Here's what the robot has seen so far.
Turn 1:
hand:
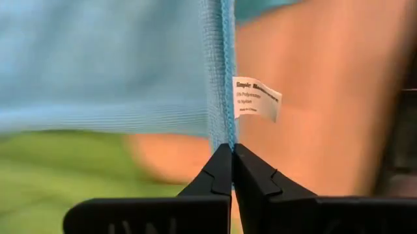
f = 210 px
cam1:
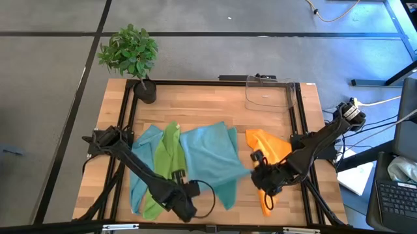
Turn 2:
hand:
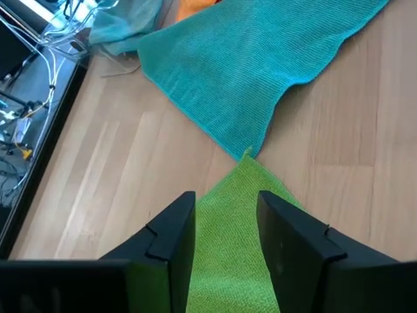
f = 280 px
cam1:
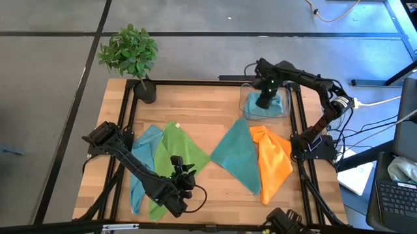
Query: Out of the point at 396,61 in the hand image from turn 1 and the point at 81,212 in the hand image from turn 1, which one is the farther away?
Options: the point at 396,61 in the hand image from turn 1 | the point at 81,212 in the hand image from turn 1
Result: the point at 396,61 in the hand image from turn 1
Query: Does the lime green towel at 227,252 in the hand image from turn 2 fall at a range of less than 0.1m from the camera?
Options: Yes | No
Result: No
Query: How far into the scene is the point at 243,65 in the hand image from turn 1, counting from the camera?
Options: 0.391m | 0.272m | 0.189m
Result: 0.189m
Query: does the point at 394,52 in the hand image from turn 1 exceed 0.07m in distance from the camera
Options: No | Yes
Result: Yes
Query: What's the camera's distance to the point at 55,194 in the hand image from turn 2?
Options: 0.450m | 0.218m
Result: 0.450m
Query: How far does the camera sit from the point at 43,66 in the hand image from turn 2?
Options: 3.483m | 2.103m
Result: 3.483m
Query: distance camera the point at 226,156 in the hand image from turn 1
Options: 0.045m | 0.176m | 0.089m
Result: 0.089m
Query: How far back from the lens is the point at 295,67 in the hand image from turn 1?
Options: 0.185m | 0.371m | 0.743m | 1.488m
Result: 0.185m
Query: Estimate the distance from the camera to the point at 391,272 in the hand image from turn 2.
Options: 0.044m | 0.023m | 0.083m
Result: 0.044m
